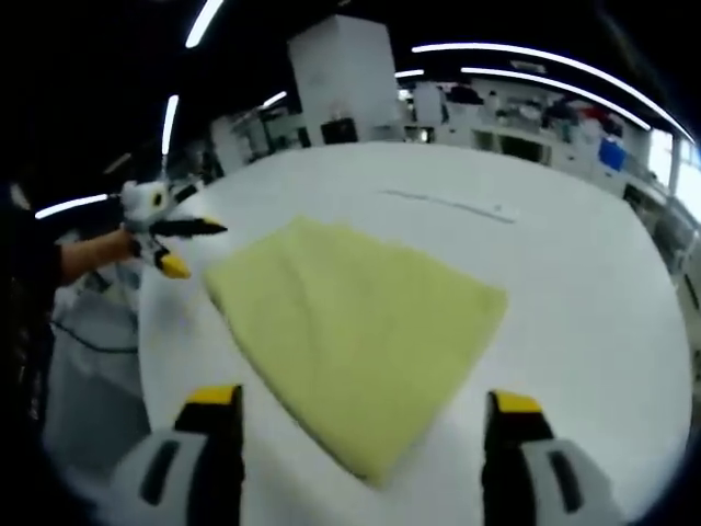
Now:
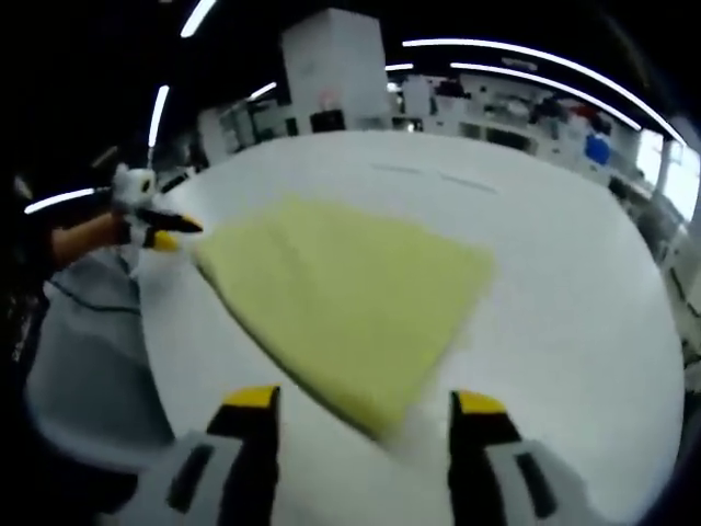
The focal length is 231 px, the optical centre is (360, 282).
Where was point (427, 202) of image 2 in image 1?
[434, 240]
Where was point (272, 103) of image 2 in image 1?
[283, 111]
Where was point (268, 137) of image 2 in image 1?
[282, 145]
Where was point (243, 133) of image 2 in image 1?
[257, 141]
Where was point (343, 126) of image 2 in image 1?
[354, 137]
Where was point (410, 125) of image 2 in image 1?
[422, 133]
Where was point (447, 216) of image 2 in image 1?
[455, 260]
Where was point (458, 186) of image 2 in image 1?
[470, 216]
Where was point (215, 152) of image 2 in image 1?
[229, 161]
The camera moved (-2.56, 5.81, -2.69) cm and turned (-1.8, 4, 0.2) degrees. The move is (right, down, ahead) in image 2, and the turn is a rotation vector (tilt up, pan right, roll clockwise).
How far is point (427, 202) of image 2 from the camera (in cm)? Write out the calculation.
Same point in image 1: (434, 240)
Lens distortion: too large to triangulate
Depth by eye: about 33.8 cm
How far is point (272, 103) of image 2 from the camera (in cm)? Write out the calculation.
Same point in image 1: (283, 111)
Lens distortion: too large to triangulate
Depth by eye: about 401.7 cm
